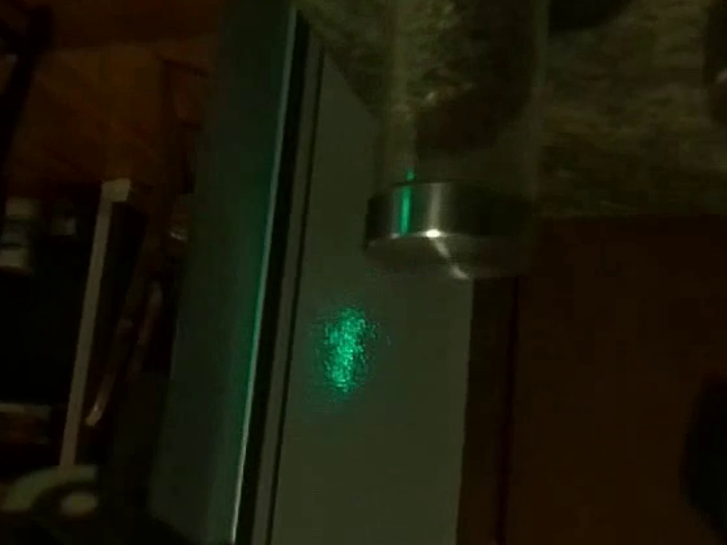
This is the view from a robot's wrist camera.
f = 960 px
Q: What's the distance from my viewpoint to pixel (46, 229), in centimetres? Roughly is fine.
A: 331
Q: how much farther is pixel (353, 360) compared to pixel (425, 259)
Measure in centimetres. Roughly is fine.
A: 31
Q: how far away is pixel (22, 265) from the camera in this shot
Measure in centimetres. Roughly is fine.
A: 330
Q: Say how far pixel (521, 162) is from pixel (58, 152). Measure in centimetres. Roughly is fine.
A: 297
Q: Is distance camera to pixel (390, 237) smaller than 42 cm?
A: yes
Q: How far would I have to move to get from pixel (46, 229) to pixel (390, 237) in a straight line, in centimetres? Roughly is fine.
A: 327
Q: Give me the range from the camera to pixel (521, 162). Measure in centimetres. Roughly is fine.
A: 25
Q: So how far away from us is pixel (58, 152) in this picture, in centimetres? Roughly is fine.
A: 301
